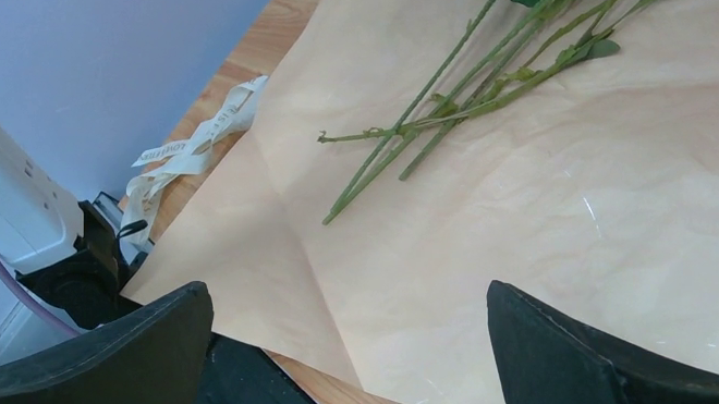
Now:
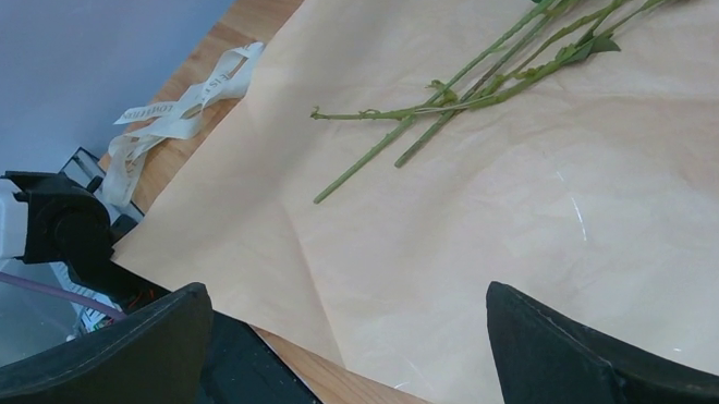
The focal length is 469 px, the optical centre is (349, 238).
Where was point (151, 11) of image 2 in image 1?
[162, 56]
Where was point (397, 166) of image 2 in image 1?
[401, 179]
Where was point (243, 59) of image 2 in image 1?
[249, 93]
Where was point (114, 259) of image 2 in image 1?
[129, 295]
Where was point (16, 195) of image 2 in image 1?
moved
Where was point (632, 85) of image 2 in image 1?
[635, 76]
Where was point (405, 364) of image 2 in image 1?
[423, 380]
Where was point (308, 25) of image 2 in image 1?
[309, 54]
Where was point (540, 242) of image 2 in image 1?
[553, 243]
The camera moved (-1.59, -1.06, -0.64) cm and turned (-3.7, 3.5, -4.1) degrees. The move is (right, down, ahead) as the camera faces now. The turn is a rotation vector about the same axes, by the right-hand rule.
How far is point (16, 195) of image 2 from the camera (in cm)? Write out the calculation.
Match in image 1: it moved, so can't triangulate
Estimated depth ~ 37.0 cm
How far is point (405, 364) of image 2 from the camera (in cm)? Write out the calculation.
Match in image 1: (423, 380)
Lens distortion: small
With the camera's turn undone = (423, 380) rotated by (3.7, -3.5, 4.1) degrees = (384, 350)
Shift in x = 384 - 405 = -21 px
Pixels from centre = 384 - 349 = 35 px
Depth = (focal length * move right - pixels from centre * move ahead) / shift = (469 * (-1.59) - 35 * (-0.64)) / (-21) = (-745.71 - (-22.4)) / (-21) = -723.31 / (-21) = 34.4 cm
